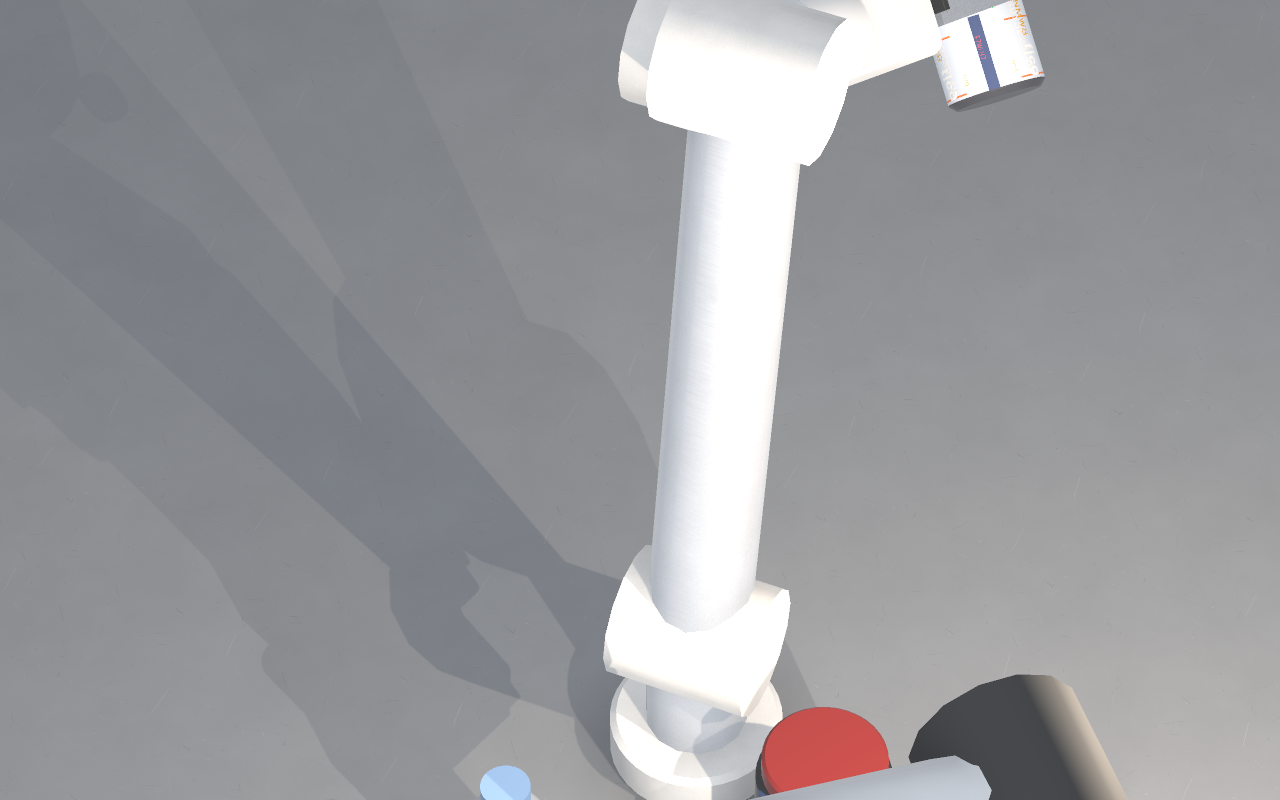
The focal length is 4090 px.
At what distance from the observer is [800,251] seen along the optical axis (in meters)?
2.853

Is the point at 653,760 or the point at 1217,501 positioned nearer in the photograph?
the point at 653,760

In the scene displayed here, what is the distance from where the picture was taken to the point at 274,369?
278.3 cm

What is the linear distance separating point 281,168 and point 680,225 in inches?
27.09

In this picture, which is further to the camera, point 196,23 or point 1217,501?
point 196,23

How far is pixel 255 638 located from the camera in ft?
8.635

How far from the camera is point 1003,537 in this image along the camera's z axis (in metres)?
2.685

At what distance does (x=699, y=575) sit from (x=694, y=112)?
0.339 m

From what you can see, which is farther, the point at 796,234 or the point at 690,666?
the point at 796,234

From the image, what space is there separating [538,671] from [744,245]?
461 millimetres

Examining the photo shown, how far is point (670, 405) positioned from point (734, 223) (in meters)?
0.152

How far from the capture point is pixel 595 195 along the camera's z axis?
2889 millimetres

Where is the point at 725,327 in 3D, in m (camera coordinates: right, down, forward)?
(0.048, -0.041, 2.291)

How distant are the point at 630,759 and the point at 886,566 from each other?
24.6 cm

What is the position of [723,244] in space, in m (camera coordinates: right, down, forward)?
(0.046, -0.086, 2.253)

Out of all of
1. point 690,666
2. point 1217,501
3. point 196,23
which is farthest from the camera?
point 196,23

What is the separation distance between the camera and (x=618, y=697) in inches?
100.64

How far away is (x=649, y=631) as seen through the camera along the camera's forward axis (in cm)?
245.2

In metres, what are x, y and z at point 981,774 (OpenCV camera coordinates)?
(0.157, 0.172, 1.873)

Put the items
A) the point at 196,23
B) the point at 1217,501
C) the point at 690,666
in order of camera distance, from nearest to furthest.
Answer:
the point at 690,666, the point at 1217,501, the point at 196,23

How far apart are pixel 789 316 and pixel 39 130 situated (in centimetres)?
56.4

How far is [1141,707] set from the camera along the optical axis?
2.593 meters

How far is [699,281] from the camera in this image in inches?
89.67
